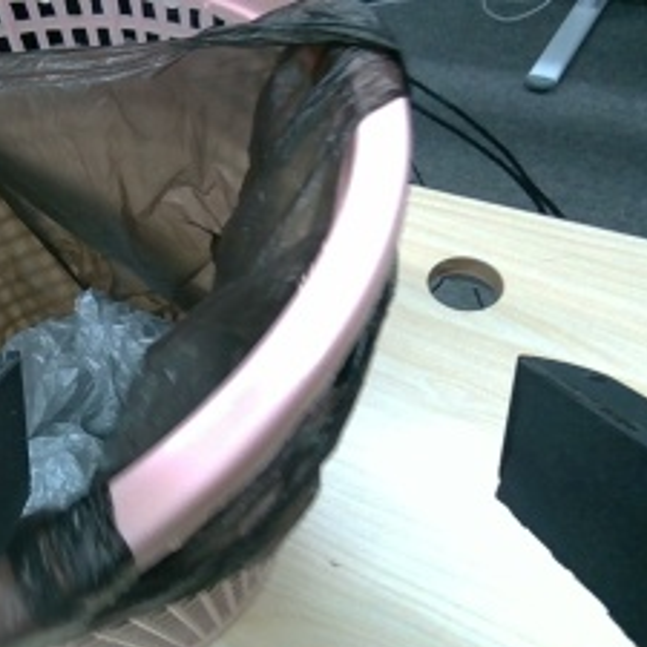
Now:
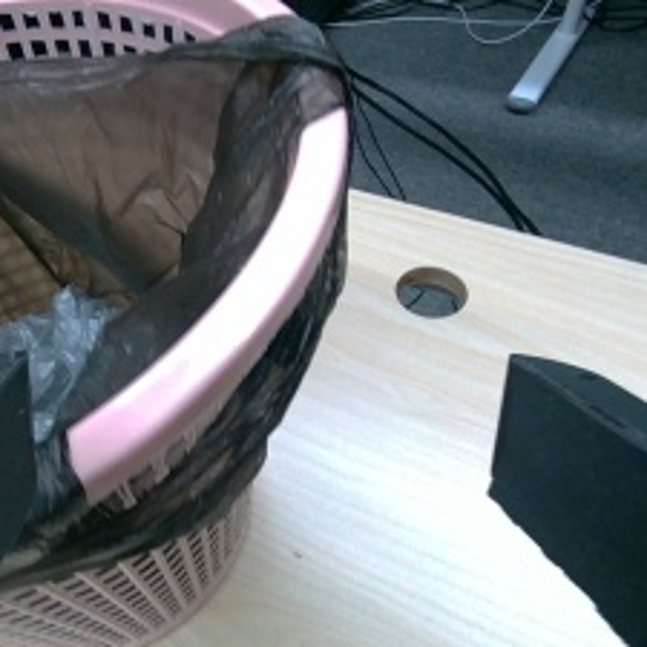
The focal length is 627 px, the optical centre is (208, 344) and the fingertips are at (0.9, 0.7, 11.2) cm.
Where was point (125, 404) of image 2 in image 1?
[177, 449]
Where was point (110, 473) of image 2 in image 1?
[163, 532]
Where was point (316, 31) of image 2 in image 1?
[366, 10]
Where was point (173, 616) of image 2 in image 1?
[208, 634]
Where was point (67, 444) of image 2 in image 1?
[110, 500]
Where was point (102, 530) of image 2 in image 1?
[149, 577]
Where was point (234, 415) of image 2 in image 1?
[290, 442]
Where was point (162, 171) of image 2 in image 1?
[191, 167]
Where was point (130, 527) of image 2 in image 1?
[177, 573]
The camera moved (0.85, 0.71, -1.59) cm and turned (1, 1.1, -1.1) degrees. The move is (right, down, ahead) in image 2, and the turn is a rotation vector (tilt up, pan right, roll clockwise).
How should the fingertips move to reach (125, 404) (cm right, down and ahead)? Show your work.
Same point in image 1: (177, 449)
Lens distortion: small
With the camera's turn undone = (177, 449) rotated by (-1, -1.1, 1.1) degrees = (163, 460)
Disparity in y = 460 − 404 = 56 px
Pixels from centre = 460 − 344 = 116 px
Depth = (focal length × move down − pixels from centre × move ahead) ÷ disparity = (627 × 0.71 − 116 × (-1.59)) ÷ 56 = (445.17 − (-184.44)) ÷ 56 = 629.61 ÷ 56 = 11.2 cm
Right of the camera = (x − centre x) × depth ÷ focal length = (125 − 208) × 11.2 ÷ 627 = -1.5 cm
Down from the camera = (y − centre y) × depth ÷ focal length = (404 − 344) × 11.2 ÷ 627 = 1.1 cm
Offset = (right, down, depth) − fingertips = (-1.5, 1.1, 11.2) − (0.9, 0.7, 11.2) = (-2.4, 0.4, 0.0) cm
Between the fingers? maybe
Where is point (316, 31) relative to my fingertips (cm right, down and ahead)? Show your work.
Same point in image 1: (366, 10)
Lens distortion: small
With the camera's turn undone = (366, 10) rotated by (-1, -1.1, 1.1) degrees = (358, 28)
Disparity in x = 358 − 316 = 42 px
Pixels from centre = 358 − 208 = 150 px
Depth = (focal length × move right − pixels from centre × move ahead) ÷ disparity = (627 × 0.85 − 150 × (-1.59)) ÷ 42 = (532.95 − (-238.5)) ÷ 42 = 771.45 ÷ 42 = 18.4 cm
Right of the camera = (x − centre x) × depth ÷ focal length = (316 − 208) × 18.4 ÷ 627 = 3.2 cm
Down from the camera = (y − centre y) × depth ÷ focal length = (31 − 344) × 18.4 ÷ 627 = -9.2 cm
Offset = (right, down, depth) − fingertips = (3.2, -9.2, 18.4) − (0.9, 0.7, 11.2) = (2.3, -9.9, 7.2) cm
Between the fingers? no
